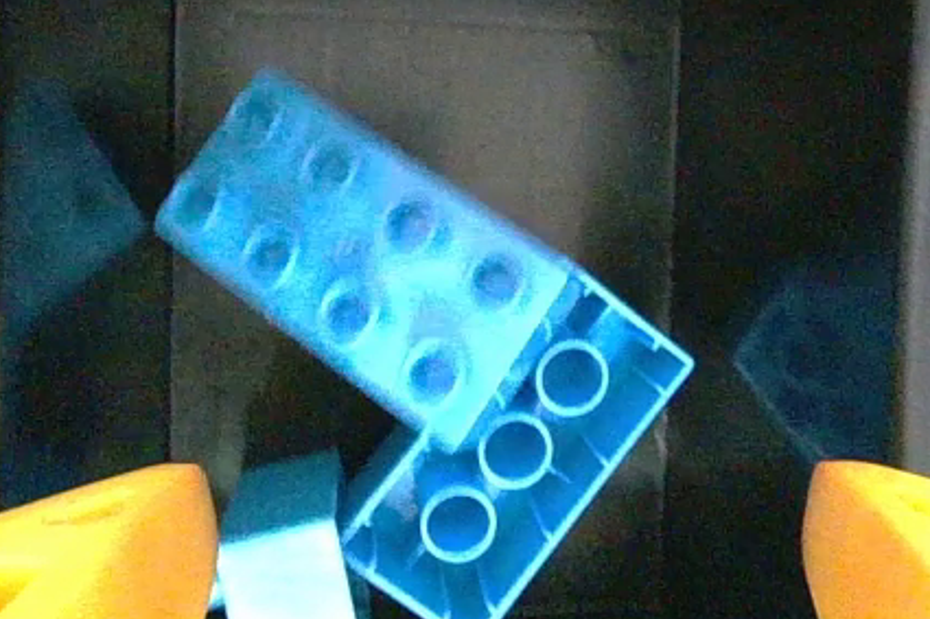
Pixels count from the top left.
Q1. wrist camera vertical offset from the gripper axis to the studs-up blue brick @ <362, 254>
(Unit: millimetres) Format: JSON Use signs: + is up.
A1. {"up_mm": 4}

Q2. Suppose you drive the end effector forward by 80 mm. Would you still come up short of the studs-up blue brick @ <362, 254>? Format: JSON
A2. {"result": false}

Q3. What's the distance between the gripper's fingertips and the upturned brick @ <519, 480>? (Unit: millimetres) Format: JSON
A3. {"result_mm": 56}

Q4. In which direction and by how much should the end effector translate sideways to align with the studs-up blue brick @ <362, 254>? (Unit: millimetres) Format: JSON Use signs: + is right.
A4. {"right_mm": -22}

